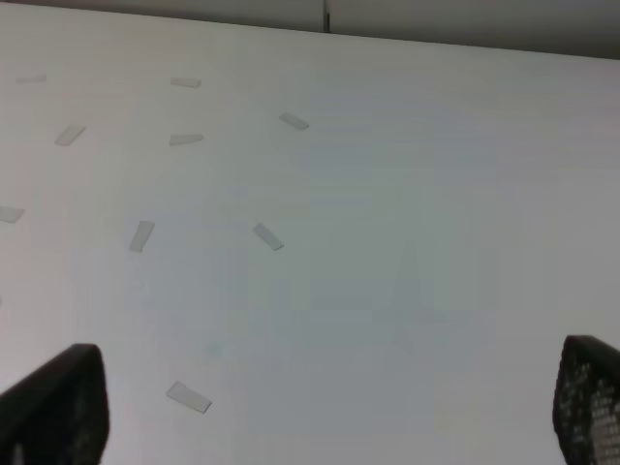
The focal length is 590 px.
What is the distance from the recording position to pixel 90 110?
59.0 cm

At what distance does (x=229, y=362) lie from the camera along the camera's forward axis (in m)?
0.412

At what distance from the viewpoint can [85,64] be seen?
2.096ft

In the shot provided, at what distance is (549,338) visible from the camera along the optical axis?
424mm

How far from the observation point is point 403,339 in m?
0.423

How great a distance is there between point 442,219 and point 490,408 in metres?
0.165

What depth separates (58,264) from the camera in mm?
467

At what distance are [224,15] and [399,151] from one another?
294 millimetres

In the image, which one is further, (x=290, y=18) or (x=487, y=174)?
(x=290, y=18)

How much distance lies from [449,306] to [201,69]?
0.374m

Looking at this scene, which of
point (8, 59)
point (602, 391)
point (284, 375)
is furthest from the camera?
point (8, 59)

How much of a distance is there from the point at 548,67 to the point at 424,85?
13.9cm

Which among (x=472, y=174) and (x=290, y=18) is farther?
(x=290, y=18)

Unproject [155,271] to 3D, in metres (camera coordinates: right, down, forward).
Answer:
(-0.122, 0.030, 0.463)

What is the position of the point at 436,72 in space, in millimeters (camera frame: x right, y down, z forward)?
(132, -171, 631)

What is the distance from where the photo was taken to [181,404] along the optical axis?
39.2 cm

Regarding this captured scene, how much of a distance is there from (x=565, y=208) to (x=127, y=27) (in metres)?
0.512

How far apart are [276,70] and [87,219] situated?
260 mm

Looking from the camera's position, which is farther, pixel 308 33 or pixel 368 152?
pixel 308 33

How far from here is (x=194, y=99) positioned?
0.602 metres

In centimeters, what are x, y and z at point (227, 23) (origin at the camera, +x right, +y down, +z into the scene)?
(-10.0, -24.7, 70.0)

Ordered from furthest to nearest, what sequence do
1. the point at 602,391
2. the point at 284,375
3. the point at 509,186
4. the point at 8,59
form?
the point at 8,59 > the point at 509,186 > the point at 284,375 > the point at 602,391

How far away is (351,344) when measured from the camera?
0.421 meters
